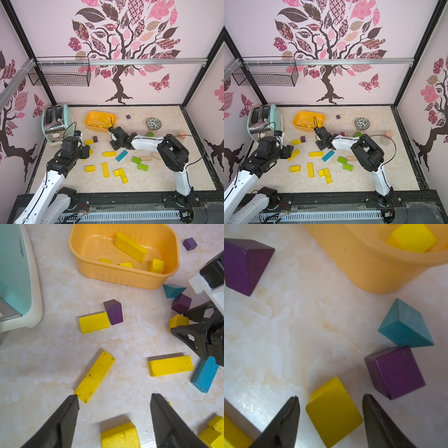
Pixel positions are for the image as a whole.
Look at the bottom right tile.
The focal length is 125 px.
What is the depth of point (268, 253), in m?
0.134
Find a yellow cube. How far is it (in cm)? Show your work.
Position in the image: (333, 410)
Endpoints: (313, 424), (352, 400)
Size in pixels = √((352 - 313)² + (424 - 400)²) = 46 px
Physical size ≈ 3.1 cm
Distance = focal length × physical size / size in pixels = 125 × 3.1 / 46 = 8.4 cm
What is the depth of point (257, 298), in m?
0.131
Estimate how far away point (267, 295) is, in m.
0.132
